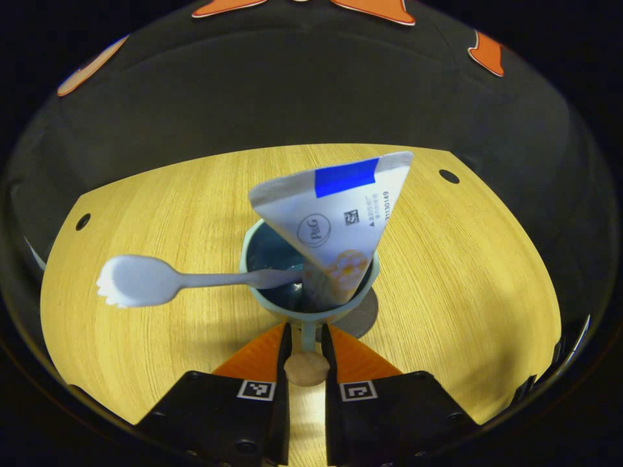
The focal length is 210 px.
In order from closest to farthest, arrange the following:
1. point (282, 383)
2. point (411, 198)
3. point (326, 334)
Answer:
point (282, 383) < point (326, 334) < point (411, 198)

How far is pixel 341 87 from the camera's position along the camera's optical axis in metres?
0.296

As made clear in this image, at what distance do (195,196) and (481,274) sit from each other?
553 mm

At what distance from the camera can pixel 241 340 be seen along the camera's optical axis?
0.673 ft

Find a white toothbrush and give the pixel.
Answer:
(132, 290)

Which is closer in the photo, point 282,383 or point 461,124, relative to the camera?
point 282,383

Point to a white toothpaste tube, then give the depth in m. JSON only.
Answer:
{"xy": [339, 214], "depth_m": 0.082}

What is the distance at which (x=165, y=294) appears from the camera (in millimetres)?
78

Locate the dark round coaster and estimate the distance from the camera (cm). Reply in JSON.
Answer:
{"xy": [363, 314], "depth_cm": 21.8}

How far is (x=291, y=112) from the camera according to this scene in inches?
13.29

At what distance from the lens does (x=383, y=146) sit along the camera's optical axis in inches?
18.28

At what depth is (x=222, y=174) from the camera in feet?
1.287

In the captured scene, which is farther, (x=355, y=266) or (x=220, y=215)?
(x=220, y=215)

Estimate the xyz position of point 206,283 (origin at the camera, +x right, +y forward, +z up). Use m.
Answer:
(-0.057, 0.099, -0.030)

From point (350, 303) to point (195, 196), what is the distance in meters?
0.374

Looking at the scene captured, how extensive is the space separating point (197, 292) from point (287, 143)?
0.372 m

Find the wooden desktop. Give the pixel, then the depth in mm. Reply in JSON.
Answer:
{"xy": [462, 272], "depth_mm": 267}

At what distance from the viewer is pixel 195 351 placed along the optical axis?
0.188m

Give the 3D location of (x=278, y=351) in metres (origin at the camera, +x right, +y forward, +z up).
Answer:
(-0.019, 0.101, -0.078)

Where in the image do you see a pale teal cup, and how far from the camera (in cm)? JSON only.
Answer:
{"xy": [273, 253], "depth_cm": 17.2}

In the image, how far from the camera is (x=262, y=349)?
4.04 inches

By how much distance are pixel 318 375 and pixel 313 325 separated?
0.049 metres
